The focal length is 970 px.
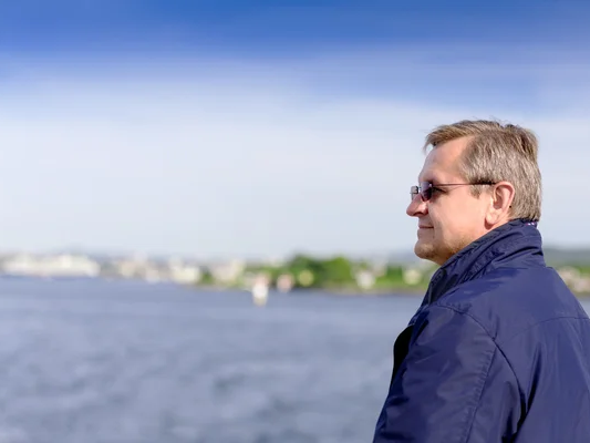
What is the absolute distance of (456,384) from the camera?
1.71m

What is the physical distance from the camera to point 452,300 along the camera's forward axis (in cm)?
178

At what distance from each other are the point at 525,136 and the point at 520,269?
14.1 inches

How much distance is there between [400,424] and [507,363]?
0.22m

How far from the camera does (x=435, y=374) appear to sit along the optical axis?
172 centimetres

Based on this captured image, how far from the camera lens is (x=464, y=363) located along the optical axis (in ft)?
5.61

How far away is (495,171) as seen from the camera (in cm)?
209

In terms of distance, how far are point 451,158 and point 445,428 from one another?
2.20 ft

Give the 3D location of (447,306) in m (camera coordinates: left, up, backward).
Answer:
(-0.28, -0.15, -1.77)

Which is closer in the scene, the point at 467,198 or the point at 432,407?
the point at 432,407

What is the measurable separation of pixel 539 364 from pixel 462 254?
0.31 metres

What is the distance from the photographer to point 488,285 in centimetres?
184

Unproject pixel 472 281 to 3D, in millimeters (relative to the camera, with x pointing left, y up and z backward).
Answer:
(-340, -116, -1868)

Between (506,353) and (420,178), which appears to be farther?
(420,178)

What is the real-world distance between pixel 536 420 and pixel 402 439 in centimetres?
26

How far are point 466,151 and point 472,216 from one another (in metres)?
0.14

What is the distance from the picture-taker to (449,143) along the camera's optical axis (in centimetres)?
216

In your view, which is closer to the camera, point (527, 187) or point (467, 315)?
point (467, 315)

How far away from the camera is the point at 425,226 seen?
2.21 metres

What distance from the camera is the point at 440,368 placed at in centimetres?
172

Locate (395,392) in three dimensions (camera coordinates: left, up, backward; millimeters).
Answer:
(-184, -313, -1781)
